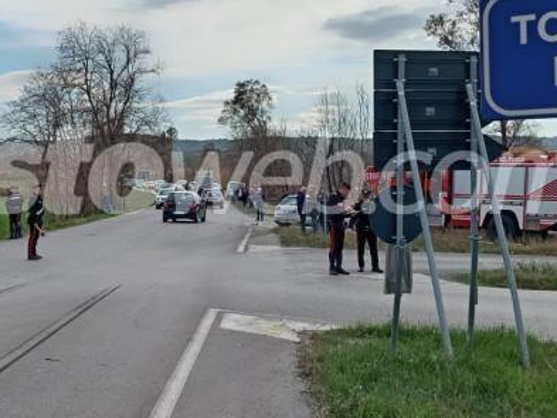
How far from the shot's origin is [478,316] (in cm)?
1262

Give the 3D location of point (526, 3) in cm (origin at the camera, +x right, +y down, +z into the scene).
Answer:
(78, -65, 284)

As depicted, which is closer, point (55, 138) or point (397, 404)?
point (397, 404)

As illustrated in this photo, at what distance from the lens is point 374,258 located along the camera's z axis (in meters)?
19.4

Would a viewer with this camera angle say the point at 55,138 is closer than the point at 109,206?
Yes

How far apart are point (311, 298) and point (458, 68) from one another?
20.7ft

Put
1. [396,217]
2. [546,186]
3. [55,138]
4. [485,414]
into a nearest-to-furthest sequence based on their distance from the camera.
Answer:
[485,414], [396,217], [546,186], [55,138]

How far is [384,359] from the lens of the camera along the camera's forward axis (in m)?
8.11

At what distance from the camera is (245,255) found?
23.6 meters

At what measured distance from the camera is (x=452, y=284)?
17529mm

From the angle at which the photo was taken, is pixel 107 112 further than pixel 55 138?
Yes

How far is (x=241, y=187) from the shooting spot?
6950cm

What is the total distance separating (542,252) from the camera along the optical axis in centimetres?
2512

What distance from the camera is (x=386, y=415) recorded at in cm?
624

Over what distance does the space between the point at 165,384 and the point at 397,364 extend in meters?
2.04

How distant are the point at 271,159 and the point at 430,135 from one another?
5315 cm

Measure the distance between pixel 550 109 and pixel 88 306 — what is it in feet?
34.2

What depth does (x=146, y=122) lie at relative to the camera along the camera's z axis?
69.8 m

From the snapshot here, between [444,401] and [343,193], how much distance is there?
12242 millimetres

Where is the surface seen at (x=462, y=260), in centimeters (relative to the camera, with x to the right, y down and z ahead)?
(474, 130, 2352)

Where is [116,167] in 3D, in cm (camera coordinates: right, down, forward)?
(-1220, -311, 6590)

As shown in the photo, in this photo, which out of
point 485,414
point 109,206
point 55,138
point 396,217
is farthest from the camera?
point 109,206

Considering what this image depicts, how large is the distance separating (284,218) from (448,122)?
30.5m
